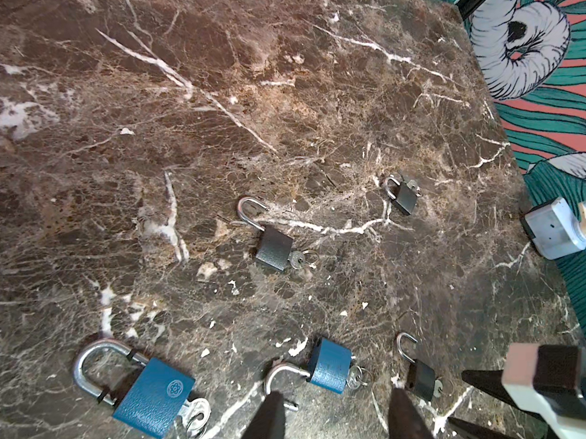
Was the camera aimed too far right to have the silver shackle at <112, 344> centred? Yes
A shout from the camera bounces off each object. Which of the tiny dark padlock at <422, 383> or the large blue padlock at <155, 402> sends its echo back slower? The tiny dark padlock
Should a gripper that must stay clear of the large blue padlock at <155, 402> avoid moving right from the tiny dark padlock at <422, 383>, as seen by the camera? No
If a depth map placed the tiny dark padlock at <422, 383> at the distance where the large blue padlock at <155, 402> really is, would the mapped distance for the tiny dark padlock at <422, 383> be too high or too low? Too low
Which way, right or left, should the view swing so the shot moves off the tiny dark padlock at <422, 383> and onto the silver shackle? Left
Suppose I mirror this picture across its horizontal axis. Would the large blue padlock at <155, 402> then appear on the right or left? Left
